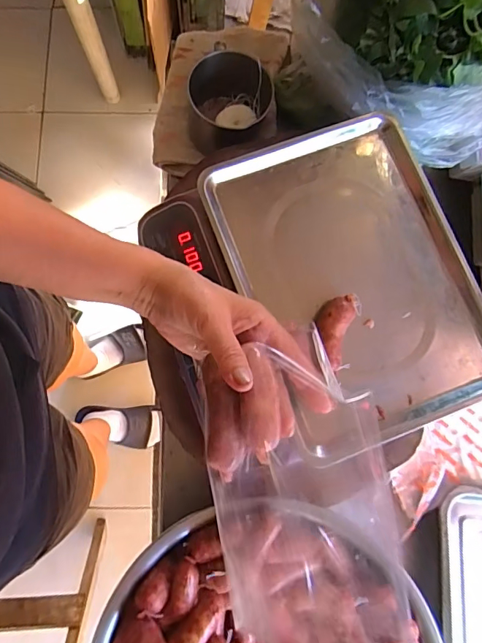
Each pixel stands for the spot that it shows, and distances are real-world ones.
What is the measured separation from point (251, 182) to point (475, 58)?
259mm

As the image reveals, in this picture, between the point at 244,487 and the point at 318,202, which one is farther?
the point at 244,487

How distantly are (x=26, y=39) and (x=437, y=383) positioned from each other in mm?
1640

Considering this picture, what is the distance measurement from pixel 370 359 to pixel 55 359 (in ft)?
1.462

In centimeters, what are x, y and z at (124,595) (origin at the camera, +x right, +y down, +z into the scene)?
(-12.9, 29.0, 51.4)

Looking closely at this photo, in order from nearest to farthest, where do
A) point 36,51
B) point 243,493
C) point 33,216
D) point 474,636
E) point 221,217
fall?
1. point 33,216
2. point 221,217
3. point 243,493
4. point 474,636
5. point 36,51

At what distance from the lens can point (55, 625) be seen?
3.282 ft

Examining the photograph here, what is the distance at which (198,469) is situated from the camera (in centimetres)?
65.0

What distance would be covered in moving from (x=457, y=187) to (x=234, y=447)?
0.539 meters

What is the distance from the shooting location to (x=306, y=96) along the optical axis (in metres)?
0.613

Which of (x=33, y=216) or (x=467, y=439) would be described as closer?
(x=33, y=216)

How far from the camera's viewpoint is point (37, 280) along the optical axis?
0.351m

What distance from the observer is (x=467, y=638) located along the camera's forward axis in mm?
653

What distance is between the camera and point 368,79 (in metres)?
0.491

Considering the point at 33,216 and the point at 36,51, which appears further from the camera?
the point at 36,51

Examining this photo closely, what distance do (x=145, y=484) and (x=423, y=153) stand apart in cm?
105.7

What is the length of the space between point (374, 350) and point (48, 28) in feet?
5.014

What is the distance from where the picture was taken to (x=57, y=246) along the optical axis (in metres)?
0.335

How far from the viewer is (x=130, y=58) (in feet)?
4.294

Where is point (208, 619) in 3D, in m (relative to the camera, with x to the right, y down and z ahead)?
(-0.037, 0.303, 0.503)

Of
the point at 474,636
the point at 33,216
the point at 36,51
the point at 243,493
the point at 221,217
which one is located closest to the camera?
the point at 33,216

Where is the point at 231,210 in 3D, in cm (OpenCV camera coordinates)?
(-1.2, -12.4, 47.0)

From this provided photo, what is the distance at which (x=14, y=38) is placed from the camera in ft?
4.487
